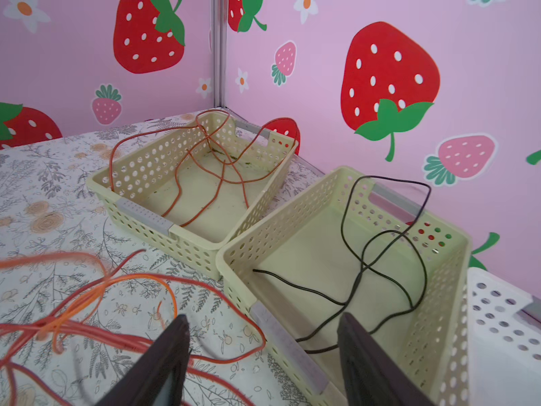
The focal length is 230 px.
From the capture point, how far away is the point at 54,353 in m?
0.228

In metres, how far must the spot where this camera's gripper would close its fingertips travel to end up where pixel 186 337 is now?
0.030

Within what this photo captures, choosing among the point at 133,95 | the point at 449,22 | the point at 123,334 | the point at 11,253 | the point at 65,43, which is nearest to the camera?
the point at 123,334

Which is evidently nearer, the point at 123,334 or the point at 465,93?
the point at 123,334

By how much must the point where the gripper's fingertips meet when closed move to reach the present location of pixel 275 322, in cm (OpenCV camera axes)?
(0.8, 4.9, 10.6)

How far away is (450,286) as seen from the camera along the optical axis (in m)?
0.276

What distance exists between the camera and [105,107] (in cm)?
56.0

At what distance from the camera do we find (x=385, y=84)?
409mm

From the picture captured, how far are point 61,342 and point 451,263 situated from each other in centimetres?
47.9

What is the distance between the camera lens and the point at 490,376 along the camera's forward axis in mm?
280

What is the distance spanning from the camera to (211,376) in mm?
237

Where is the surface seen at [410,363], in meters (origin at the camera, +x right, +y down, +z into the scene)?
(0.144, 0.156, 0.244)

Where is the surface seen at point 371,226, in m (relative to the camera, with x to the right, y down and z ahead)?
(0.179, 0.039, 0.412)

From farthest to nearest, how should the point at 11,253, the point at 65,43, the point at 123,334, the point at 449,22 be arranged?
the point at 65,43
the point at 449,22
the point at 11,253
the point at 123,334

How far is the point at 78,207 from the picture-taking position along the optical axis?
1.174ft

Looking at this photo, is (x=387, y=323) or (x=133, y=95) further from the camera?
(x=133, y=95)

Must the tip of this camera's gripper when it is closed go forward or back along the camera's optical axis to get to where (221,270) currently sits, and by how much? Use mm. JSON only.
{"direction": "forward", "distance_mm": 131}

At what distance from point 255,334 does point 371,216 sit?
0.877ft

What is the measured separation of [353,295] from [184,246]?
0.237 metres

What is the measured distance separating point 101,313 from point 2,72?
50.4cm

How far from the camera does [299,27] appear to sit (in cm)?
48.5

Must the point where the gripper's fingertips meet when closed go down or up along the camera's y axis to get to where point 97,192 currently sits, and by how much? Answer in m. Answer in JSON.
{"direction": "up", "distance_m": 0.061}

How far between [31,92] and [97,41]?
0.171 metres

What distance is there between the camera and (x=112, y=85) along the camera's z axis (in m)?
0.546

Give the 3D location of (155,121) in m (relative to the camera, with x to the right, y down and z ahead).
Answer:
(-0.305, -0.201, 0.586)

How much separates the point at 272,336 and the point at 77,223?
0.335 meters
